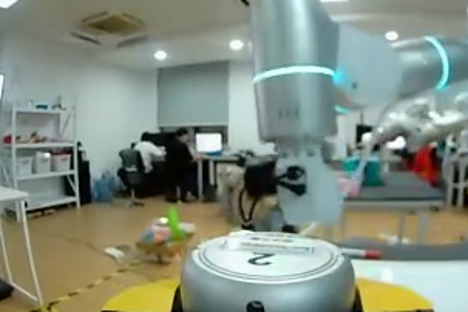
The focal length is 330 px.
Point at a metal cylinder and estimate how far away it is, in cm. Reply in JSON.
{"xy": [294, 36], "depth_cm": 35.6}
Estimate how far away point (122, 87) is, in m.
5.235
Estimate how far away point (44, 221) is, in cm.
322.9
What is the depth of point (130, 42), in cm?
448.8
